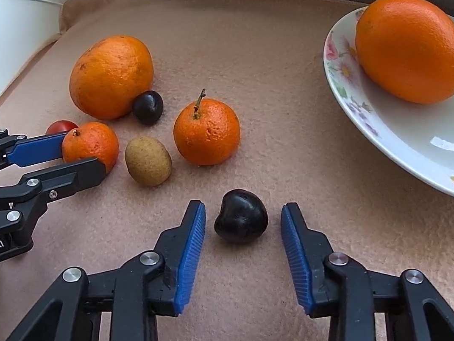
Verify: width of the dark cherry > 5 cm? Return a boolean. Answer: False
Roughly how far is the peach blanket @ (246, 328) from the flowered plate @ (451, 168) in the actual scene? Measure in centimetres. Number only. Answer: 12.7
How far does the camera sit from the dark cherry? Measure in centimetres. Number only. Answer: 11.0
